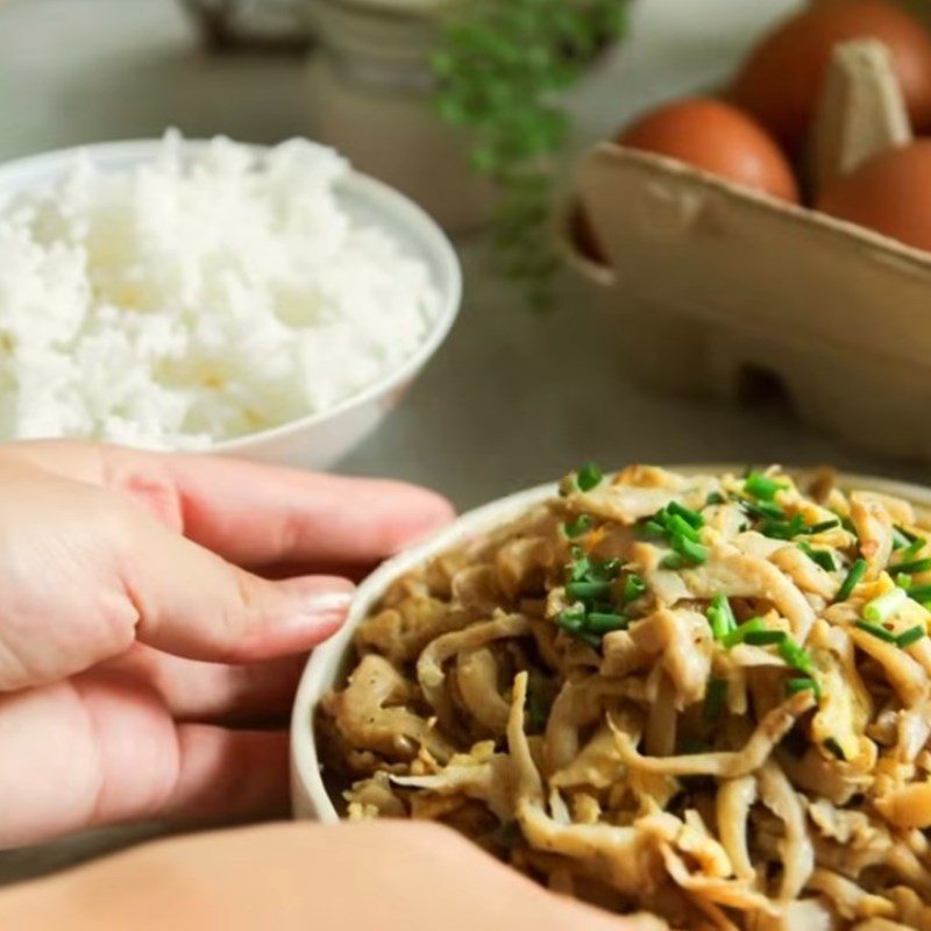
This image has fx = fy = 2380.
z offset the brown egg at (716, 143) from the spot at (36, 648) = 136mm
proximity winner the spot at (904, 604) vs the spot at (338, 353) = the spot at (904, 604)
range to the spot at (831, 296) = 570mm
